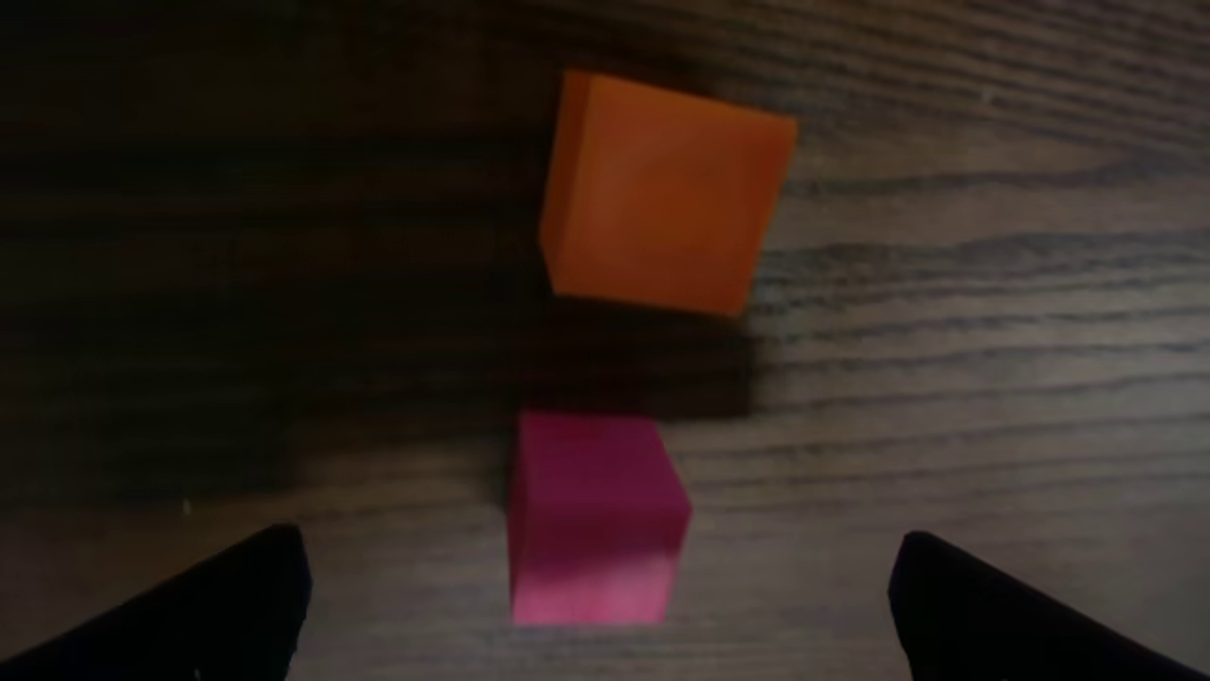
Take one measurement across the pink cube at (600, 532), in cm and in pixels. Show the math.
True size ~ 3.4 cm
Opposite edges: (600, 417), (600, 623)
Size in the image = 623 - 417 = 206 px
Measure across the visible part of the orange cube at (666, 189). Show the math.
True size ~ 2.5 cm
Opposite edges: (649, 302), (682, 93)
Size in the image = sqrt((682 - 649)**2 + (302 - 93)**2) = 212 px
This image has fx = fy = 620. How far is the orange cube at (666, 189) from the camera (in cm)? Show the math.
Depth = focal length * true size / size in the image = 620 * 2.5 / 212 = 7.3 cm
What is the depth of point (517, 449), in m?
0.113
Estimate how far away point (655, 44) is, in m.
0.090
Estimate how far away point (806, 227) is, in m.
0.106
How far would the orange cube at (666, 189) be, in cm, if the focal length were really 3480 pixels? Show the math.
Depth = focal length * true size / size in the image = 3480 * 2.5 / 212 = 41.0 cm
